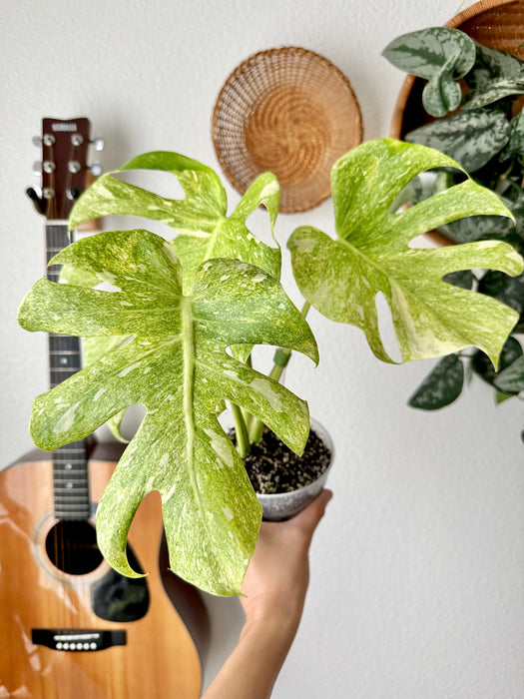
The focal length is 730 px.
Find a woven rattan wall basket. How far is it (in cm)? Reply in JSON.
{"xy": [286, 123], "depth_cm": 104.6}
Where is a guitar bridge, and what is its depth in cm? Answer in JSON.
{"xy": [78, 639], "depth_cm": 110.5}
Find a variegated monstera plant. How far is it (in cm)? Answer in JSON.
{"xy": [236, 312], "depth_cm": 62.1}
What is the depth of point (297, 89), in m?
1.035
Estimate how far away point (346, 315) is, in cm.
70.0
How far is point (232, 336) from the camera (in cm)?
63.2
